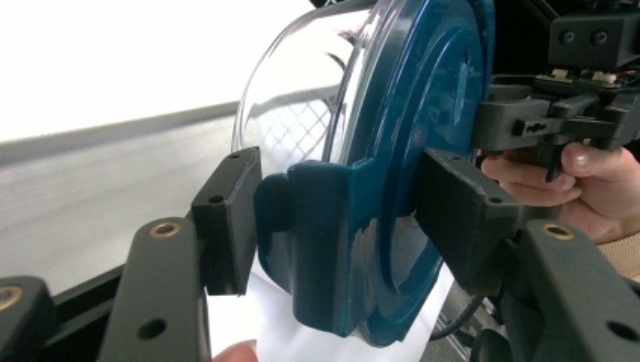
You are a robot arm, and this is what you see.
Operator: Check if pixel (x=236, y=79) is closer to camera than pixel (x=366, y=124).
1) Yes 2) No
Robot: 2
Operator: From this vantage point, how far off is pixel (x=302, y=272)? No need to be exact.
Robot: 4 inches
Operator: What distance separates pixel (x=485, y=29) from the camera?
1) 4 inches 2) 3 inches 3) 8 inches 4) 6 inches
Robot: 4
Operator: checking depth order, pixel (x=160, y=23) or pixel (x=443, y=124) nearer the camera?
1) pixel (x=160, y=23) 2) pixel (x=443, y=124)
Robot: 2
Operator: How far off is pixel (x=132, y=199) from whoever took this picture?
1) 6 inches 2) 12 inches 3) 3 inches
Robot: 2
